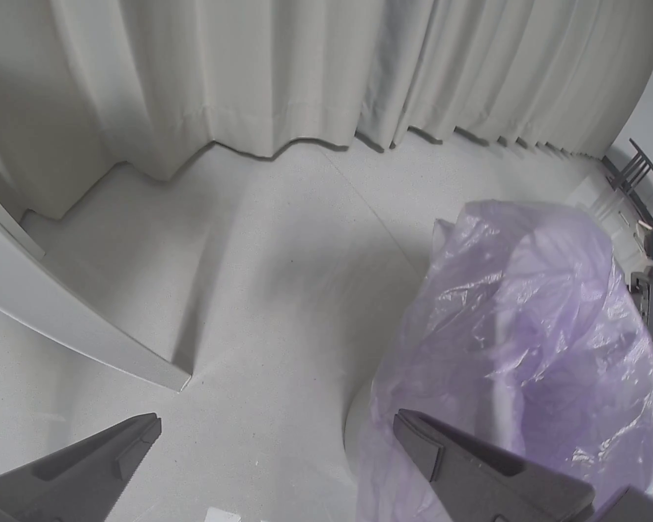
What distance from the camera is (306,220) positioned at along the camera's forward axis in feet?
1.39

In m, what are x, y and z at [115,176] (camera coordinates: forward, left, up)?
(0.400, 0.422, 0.193)

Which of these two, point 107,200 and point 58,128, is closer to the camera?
point 58,128

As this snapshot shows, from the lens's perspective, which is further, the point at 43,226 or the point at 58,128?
the point at 43,226

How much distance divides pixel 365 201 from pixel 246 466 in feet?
1.51

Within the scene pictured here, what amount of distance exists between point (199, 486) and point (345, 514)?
166 millimetres

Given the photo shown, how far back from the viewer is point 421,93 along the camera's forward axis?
0.59 m

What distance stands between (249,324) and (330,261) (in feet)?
0.51

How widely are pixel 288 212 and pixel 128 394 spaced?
1.184 ft

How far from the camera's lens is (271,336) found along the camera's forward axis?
0.30m

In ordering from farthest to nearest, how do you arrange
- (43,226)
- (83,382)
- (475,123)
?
(475,123)
(43,226)
(83,382)

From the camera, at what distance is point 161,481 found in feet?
0.56

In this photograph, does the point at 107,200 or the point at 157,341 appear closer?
the point at 157,341

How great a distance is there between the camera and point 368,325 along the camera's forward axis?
13.40 inches

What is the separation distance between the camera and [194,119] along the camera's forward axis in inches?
15.91

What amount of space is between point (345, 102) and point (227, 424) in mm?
562

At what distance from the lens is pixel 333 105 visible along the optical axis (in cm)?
47.1

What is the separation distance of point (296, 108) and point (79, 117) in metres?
0.40

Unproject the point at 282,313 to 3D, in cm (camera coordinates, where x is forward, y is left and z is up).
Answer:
(32.2, 5.7, -6.8)

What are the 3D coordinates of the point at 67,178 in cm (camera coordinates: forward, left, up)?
(29.2, 44.2, 16.7)

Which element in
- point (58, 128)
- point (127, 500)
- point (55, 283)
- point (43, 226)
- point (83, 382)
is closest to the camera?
point (55, 283)

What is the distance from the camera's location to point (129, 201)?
1.223ft

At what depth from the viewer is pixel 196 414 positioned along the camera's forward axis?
8.87 inches
